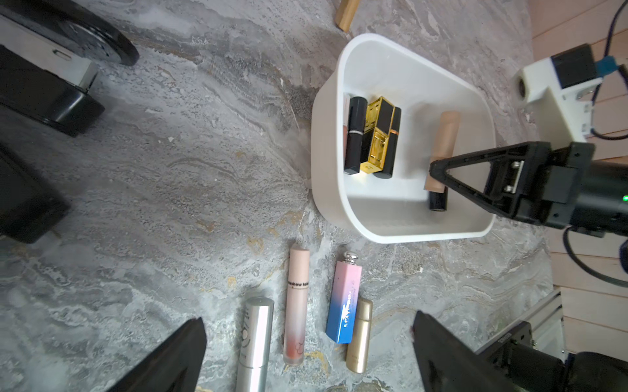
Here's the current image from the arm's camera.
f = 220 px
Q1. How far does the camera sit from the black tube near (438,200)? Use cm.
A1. I'd say 29.0 cm.

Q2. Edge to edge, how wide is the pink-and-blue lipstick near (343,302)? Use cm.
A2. About 2.6 cm.

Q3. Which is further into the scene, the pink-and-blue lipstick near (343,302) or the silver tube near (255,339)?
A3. My answer is the pink-and-blue lipstick.

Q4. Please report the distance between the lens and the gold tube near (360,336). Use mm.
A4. The gold tube near (360,336) sits about 221 mm away.

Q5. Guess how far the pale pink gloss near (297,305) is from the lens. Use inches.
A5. Around 7.5 in.

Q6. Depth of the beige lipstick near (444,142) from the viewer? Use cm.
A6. I'd say 25.2 cm.

